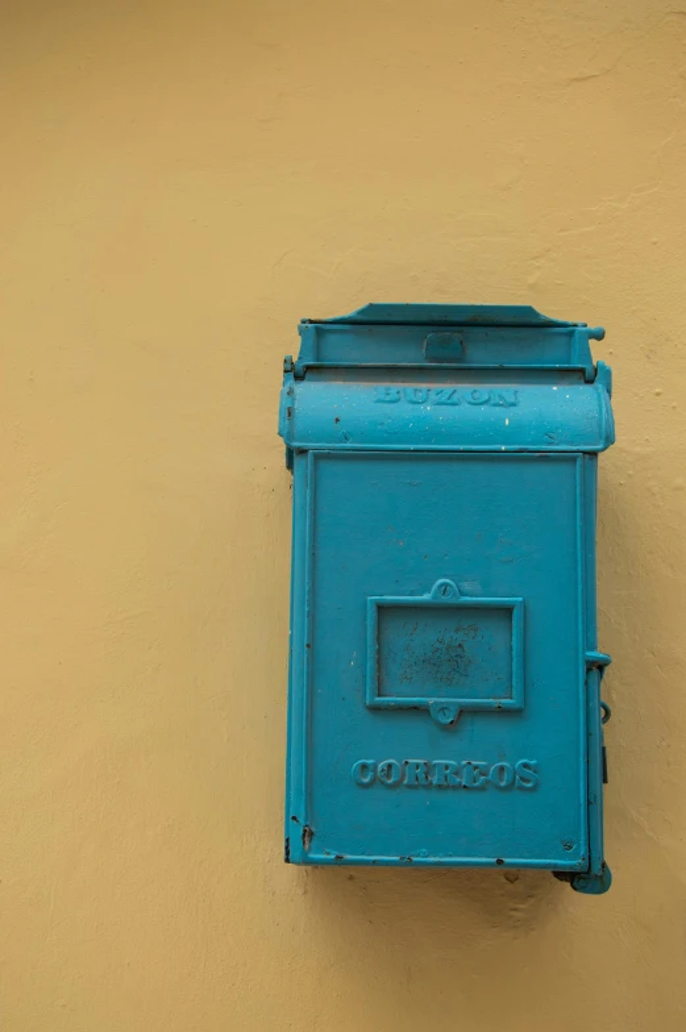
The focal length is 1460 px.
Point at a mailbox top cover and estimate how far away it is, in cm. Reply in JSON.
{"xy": [445, 381], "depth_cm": 132.1}
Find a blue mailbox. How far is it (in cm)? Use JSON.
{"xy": [445, 593], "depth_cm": 125.2}
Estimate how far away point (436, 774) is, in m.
1.245
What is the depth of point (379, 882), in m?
1.375
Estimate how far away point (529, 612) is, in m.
1.257
